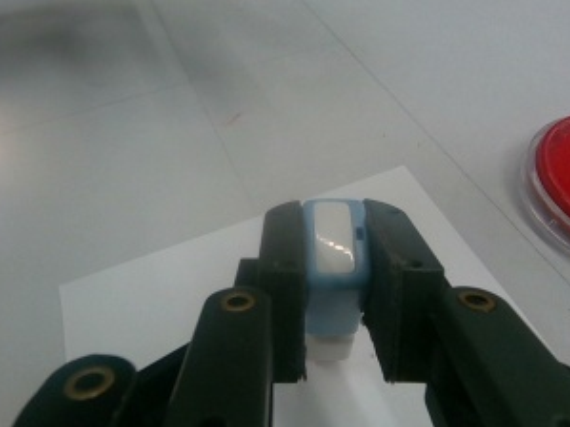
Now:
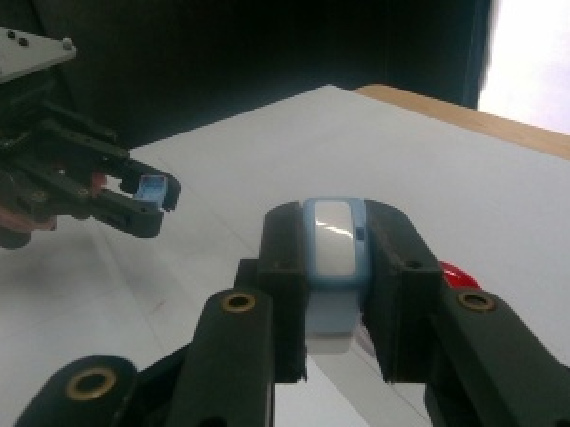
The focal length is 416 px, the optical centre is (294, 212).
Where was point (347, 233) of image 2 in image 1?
moved
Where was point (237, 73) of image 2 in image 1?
out of view
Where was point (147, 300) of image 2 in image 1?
[217, 105]
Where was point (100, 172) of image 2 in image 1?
out of view
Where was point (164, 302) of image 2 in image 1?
[241, 113]
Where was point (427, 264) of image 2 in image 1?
on the gripper
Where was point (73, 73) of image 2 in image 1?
out of view
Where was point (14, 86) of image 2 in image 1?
out of view
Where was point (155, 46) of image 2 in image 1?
out of view
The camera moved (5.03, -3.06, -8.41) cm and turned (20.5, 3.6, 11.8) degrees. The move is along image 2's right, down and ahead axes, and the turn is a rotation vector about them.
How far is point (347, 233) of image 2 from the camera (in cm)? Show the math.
Same point in image 1: it moved, so can't triangulate
Depth ≈ 9.1 cm
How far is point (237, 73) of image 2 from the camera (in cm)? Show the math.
Same point in image 1: out of view, so can't triangulate
Depth ≈ 128.7 cm
